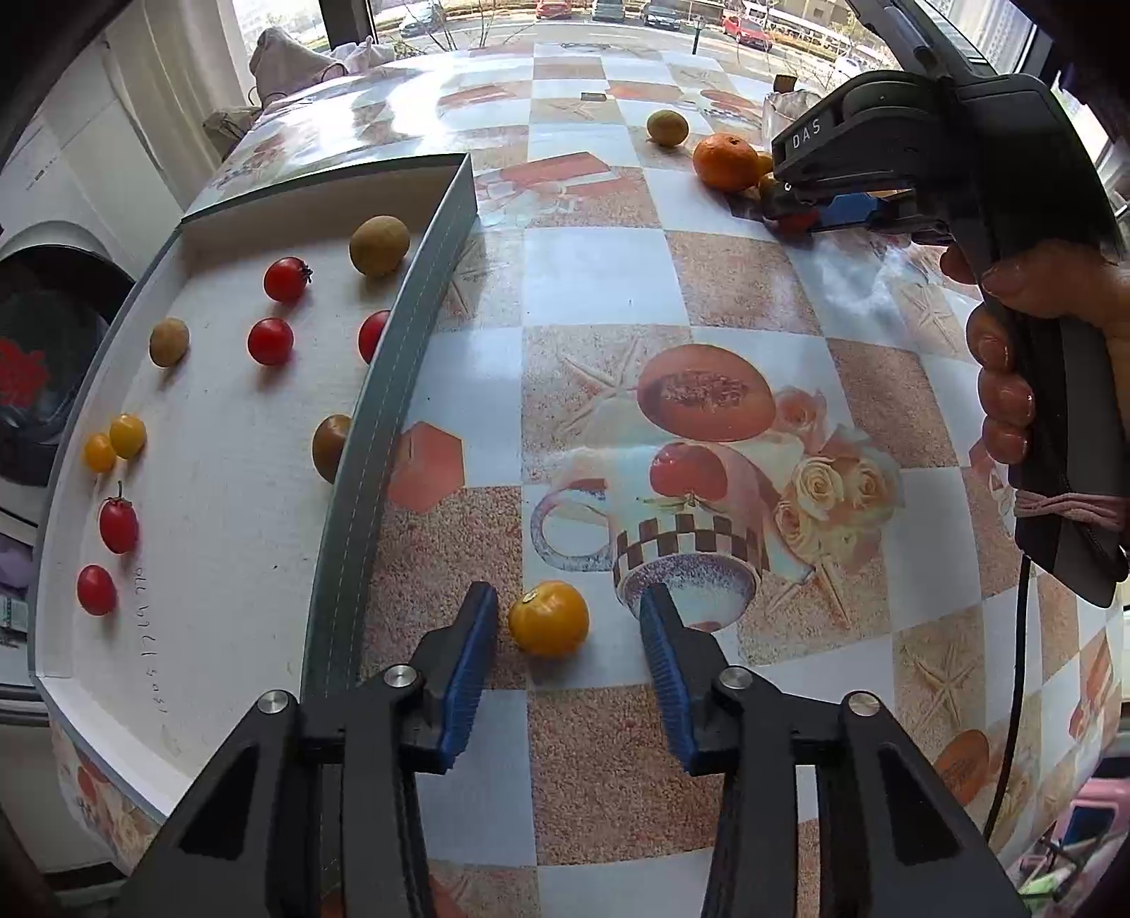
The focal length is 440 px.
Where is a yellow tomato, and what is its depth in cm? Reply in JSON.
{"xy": [549, 618], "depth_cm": 10.8}
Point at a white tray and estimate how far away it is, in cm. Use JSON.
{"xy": [234, 509], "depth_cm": 12.8}
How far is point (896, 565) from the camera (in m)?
0.129
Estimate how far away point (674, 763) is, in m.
0.110
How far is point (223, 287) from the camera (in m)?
0.169
